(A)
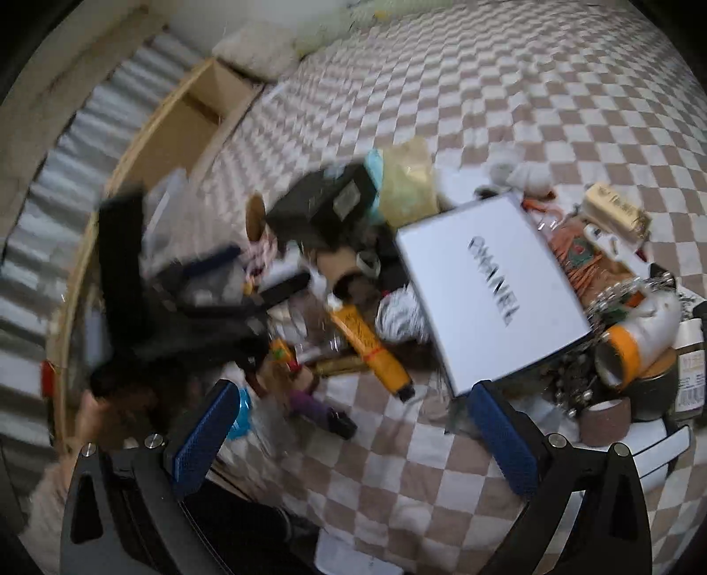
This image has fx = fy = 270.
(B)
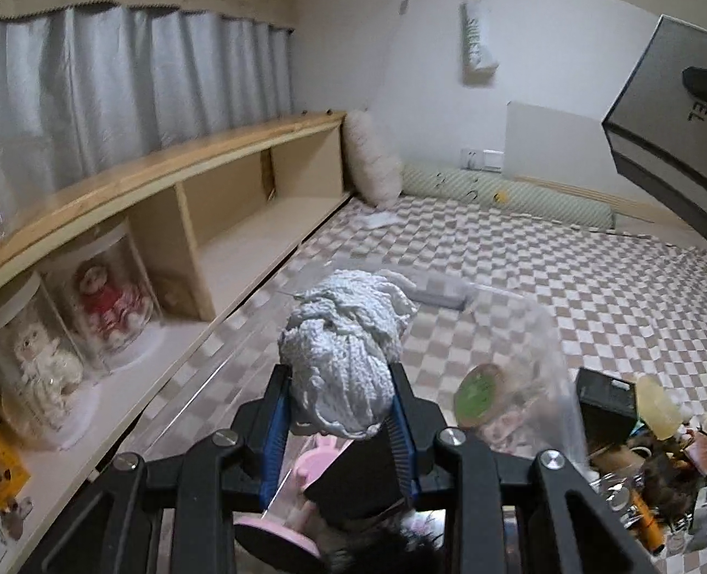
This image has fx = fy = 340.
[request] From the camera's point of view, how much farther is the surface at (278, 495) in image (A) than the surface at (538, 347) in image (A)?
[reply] 15.3 centimeters
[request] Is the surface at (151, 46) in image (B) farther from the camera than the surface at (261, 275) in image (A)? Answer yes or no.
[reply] yes
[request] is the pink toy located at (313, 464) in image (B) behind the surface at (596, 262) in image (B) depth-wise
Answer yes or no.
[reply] no
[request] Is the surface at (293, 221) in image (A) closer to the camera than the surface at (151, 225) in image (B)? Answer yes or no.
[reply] yes
